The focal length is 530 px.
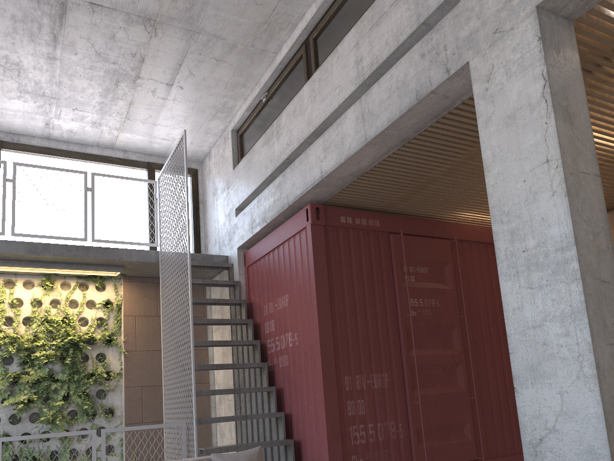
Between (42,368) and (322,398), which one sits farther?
(42,368)

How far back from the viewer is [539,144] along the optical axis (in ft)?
10.1

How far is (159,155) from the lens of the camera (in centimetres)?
863

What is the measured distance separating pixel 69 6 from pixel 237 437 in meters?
5.25

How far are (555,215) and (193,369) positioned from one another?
12.5ft

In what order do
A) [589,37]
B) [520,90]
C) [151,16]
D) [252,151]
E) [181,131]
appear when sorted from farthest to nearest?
[181,131] > [252,151] > [151,16] > [589,37] > [520,90]

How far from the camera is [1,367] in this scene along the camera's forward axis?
21.7 ft

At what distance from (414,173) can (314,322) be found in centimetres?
179

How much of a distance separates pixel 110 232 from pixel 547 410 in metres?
6.69

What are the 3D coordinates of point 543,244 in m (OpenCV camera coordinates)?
(1.32, 0.08, 2.97)

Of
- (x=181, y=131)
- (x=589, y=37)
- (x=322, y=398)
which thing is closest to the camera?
(x=589, y=37)

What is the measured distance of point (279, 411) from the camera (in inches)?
234

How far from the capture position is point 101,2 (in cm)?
558

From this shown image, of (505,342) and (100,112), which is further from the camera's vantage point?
(100,112)

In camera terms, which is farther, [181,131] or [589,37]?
[181,131]

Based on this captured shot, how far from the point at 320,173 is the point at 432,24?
1.69 m

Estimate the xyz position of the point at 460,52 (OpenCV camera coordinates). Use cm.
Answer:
(103, -117, 375)

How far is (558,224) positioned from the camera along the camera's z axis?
2.90 meters

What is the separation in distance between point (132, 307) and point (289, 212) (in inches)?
117

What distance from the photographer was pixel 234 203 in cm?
747

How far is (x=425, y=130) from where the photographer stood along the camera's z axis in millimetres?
4565

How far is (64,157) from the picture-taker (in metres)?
7.94

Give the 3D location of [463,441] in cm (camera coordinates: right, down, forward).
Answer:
(178, 237, 570)
